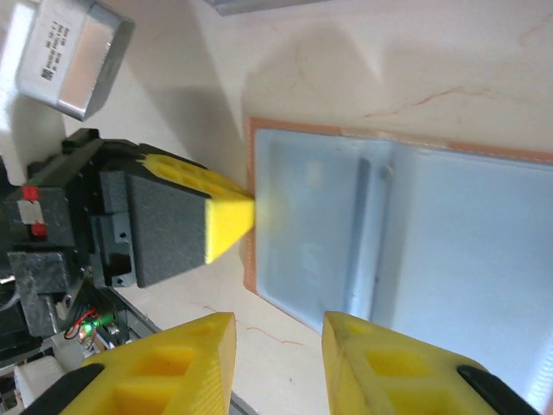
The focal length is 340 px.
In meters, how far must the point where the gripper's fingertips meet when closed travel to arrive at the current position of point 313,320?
0.094

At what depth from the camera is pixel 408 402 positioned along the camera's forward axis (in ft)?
0.192

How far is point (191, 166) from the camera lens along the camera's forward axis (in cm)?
19.1

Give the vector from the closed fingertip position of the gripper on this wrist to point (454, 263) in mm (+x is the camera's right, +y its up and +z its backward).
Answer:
(66, 13, -32)

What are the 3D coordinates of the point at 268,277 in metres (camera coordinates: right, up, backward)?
(-0.004, -0.041, -0.199)

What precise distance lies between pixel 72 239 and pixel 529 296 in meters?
0.166

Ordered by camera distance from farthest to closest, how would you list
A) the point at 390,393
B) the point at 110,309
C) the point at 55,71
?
the point at 110,309 > the point at 55,71 > the point at 390,393

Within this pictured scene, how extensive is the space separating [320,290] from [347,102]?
0.090 metres

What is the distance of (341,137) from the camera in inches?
5.68

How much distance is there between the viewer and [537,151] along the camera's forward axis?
0.335 ft

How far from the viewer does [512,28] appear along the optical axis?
99mm

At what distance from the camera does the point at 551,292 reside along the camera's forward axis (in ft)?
0.354

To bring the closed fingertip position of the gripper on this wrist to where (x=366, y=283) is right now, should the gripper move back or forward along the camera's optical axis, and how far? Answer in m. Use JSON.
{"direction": "forward", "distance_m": 0.055}

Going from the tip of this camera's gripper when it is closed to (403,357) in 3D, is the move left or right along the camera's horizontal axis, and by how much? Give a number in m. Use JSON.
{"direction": "right", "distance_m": 0.025}

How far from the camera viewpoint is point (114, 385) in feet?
0.189

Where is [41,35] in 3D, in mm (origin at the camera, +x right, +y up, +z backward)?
(-80, 59, -116)

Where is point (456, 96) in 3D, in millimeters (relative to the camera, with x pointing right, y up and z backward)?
(61, 37, -113)

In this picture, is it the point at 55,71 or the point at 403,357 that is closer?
the point at 403,357

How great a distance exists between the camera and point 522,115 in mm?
102

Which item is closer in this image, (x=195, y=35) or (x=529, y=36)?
(x=529, y=36)

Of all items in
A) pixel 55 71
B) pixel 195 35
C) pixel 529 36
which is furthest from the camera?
pixel 195 35

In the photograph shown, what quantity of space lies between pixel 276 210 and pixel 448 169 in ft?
0.282

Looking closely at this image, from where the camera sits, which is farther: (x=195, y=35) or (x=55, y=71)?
(x=195, y=35)

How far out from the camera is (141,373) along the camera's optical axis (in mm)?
66

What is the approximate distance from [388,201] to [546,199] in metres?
0.050

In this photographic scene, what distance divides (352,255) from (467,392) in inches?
3.74
